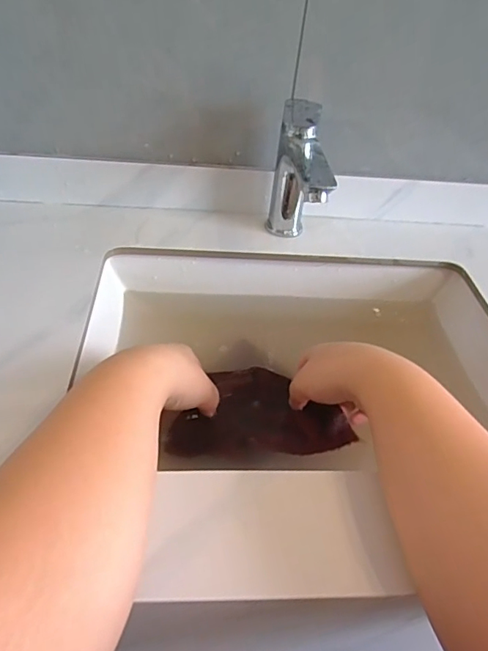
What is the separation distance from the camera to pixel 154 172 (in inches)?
25.21

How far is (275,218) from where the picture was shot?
0.643m

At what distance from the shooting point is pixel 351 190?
26.09 inches

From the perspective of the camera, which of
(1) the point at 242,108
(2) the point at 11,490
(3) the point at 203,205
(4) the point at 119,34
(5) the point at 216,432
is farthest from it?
(3) the point at 203,205

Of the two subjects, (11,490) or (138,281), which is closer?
(11,490)

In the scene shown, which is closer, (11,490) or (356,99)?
(11,490)

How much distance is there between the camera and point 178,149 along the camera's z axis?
62.6 cm

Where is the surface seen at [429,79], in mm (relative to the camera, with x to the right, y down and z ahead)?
(225, -299, 604)

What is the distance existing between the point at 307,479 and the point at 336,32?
1.583ft

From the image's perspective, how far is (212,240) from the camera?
24.55 inches

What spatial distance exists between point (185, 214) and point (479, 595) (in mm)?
530

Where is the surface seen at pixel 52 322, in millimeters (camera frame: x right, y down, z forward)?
(-188, -3, 488)

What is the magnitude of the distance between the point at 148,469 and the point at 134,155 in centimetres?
43.4

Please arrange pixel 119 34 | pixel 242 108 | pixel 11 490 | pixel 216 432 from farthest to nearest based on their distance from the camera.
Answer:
pixel 242 108 > pixel 119 34 > pixel 216 432 > pixel 11 490

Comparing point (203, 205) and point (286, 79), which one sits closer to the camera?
point (286, 79)

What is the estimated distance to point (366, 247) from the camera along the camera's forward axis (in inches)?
25.07

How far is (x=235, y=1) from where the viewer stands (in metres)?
0.528

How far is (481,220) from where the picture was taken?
71.3 cm

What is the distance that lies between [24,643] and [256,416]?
0.990 ft

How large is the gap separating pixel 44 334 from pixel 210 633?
0.972ft

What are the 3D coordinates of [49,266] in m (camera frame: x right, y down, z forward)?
(-0.218, -0.066, 0.556)

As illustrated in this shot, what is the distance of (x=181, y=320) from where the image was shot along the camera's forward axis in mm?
666

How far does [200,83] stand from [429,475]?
48.9 cm
